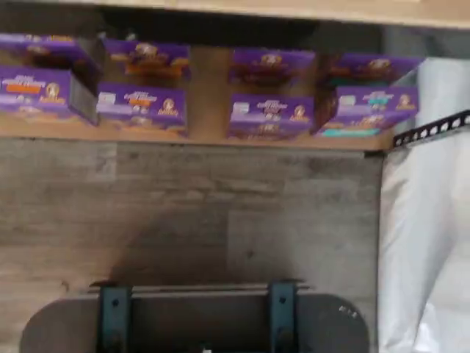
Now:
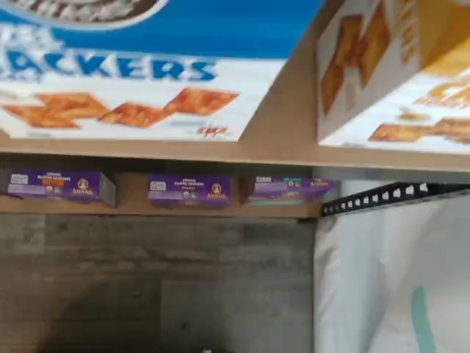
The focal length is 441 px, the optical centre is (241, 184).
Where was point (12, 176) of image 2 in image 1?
[100, 94]
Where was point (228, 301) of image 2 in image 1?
[293, 233]
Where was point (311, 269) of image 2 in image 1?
[377, 204]
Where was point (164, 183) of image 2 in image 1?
[247, 105]
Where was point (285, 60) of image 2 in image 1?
out of view
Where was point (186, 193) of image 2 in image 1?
[269, 115]
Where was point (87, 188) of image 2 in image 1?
[173, 109]
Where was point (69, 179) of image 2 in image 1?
[155, 98]
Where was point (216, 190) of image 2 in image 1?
[299, 113]
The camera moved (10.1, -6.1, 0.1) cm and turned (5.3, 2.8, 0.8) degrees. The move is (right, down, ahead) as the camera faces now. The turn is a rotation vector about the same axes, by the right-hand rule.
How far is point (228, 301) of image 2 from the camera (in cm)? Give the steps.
Match in image 1: (293, 233)
Lens distortion: small
With the camera's turn undone = (293, 233) rotated by (-5.3, -2.8, -0.8) degrees = (273, 274)
Shift in x = 273 − 228 = 45 px
Pixels from centre = 273 − 241 = 32 px
Depth = (focal length × move right − pixels from centre × move ahead) / shift = (441 × 10.1 − 32 × 0.1) / 45 = (4454.1 − 3.2) / 45 = 4450.9 / 45 = 98.9 cm
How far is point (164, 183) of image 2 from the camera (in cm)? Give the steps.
Match in image 1: (247, 105)
Lens distortion: small
With the camera's turn undone = (247, 105) rotated by (-5.3, -2.8, -0.8) degrees = (225, 147)
Shift in x = 225 − 164 = 61 px
Pixels from centre = 225 − 241 = -16 px
Depth = (focal length × move right − pixels from centre × move ahead) / shift = (441 × 10.1 − (-16) × 0.1) / 61 = (4454.1 − (-1.6)) / 61 = 4455.7 / 61 = 73.0 cm
